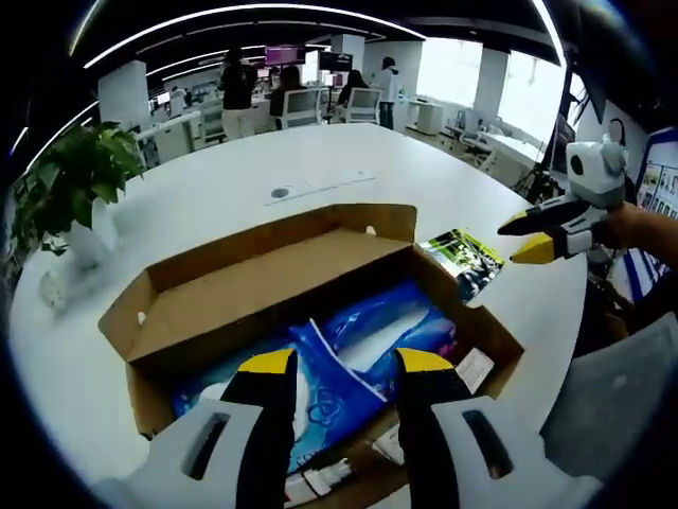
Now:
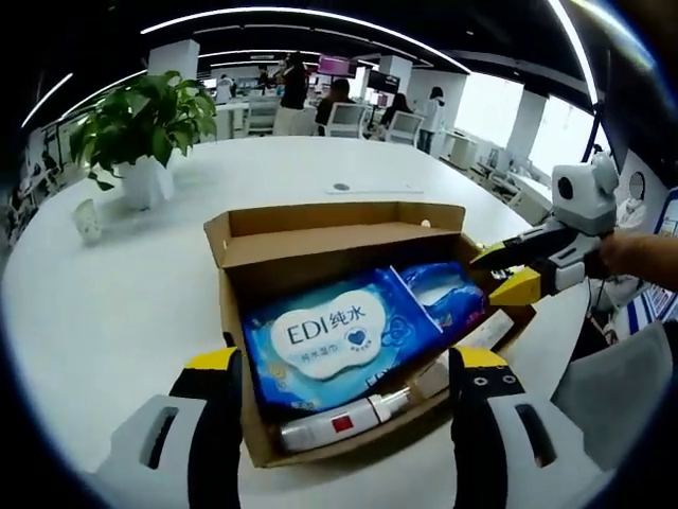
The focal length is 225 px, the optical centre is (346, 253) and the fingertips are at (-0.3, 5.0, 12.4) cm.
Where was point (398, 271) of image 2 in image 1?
[323, 324]
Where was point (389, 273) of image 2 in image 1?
[309, 330]
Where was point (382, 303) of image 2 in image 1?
[304, 370]
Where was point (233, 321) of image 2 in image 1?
[150, 417]
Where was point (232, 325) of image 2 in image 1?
[147, 423]
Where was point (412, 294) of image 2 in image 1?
[338, 358]
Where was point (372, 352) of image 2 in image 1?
[298, 430]
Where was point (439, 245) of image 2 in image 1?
[384, 266]
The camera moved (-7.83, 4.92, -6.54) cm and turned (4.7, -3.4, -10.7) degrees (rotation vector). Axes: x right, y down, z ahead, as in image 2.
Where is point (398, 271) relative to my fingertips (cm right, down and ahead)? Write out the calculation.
In image 1: (323, 324)
Lens distortion: small
Without the rotation = (323, 324) rotated by (-4.7, 3.4, 10.7) degrees = (321, 340)
Shift in x = 321 - 398 = -77 px
Pixels from centre = 321 - 346 = -25 px
Depth = (focal length * move right - pixels from centre * move ahead) / shift = (225 * (-7.83) - (-25) * (-6.54)) / (-77) = (-1761.75 - 163.5) / (-77) = -1925.25 / (-77) = 25.0 cm
Right of the camera: about 5.9 cm
Down from the camera: about 2.1 cm
Offset = (right, down, depth) - fingertips = (5.9, 2.1, 25.0) - (-0.3, 5.0, 12.4) = (6.2, -2.9, 12.6) cm
Is that point where the fingertips would close? no
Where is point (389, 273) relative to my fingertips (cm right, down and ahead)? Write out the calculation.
In image 1: (309, 330)
Lens distortion: small
Without the rotation = (309, 330) rotated by (-4.7, 3.4, 10.7) degrees = (306, 343)
Shift in x = 306 - 389 = -83 px
Pixels from centre = 306 - 346 = -40 px
Depth = (focal length * move right - pixels from centre * move ahead) / shift = (225 * (-7.83) - (-40) * (-6.54)) / (-83) = (-1761.75 - 261.6) / (-83) = -2023.35 / (-83) = 24.4 cm
Right of the camera = (x - centre x) * depth / focal length = (389 - 346) * 24.4 / 225 = 4.7 cm
Down from the camera = (y - centre y) * depth / focal length = (273 - 253) * 24.4 / 225 = 2.2 cm
Offset = (right, down, depth) - fingertips = (4.7, 2.2, 24.4) - (-0.3, 5.0, 12.4) = (5.0, -2.8, 12.0) cm
Is that point where the fingertips would close? no
